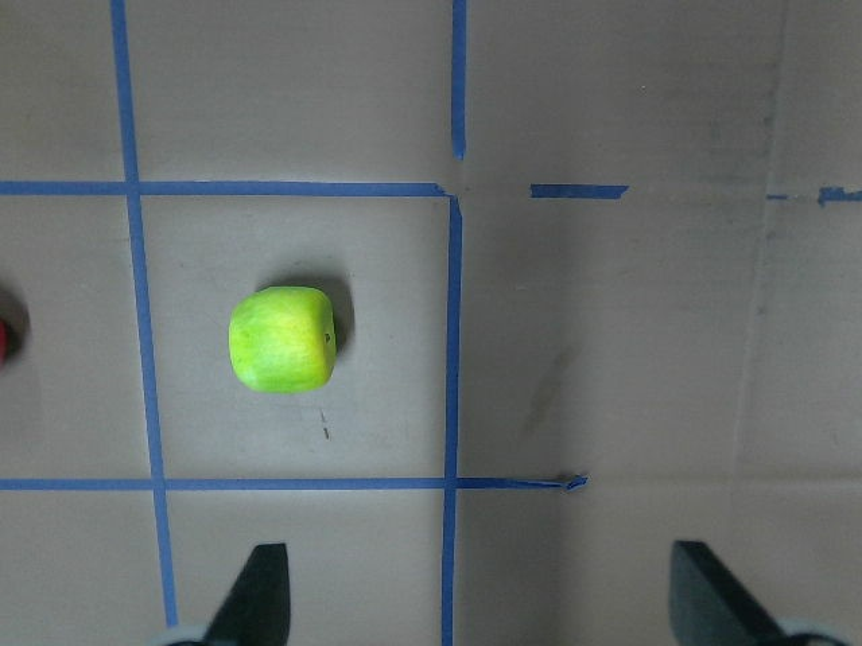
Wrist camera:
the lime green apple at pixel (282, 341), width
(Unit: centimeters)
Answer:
Roughly 7.4 centimeters.
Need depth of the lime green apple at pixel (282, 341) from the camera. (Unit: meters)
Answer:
Maybe 0.413 meters.
